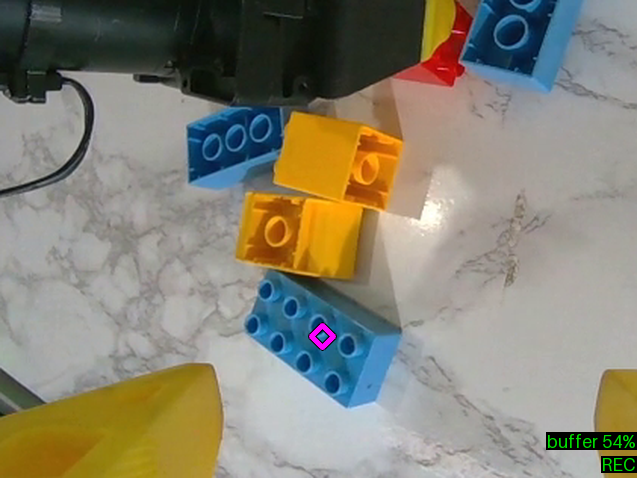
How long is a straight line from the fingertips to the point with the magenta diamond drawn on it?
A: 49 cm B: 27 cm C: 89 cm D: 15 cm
D
